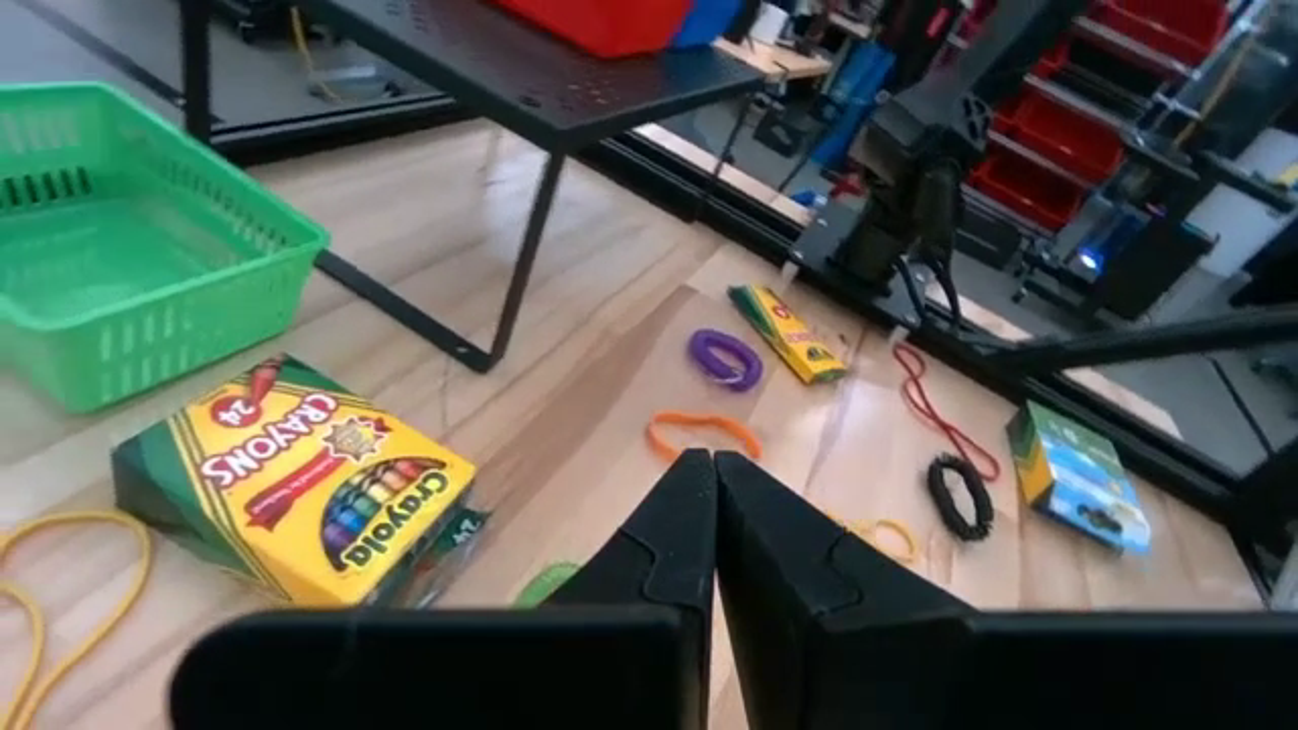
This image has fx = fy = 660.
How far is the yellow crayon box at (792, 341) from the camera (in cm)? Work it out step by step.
True span ≈ 10.1 cm
Edges: (739, 286), (831, 381)
Span in pixels = √((831 - 739)² + (381 - 286)²) = 132 px
Distance from the camera = focal length · true span / span in pixels = 660 · 10.1 / 132 = 50.5 cm
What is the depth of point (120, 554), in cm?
21.3
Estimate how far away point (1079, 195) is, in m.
3.49
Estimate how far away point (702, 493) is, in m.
0.09
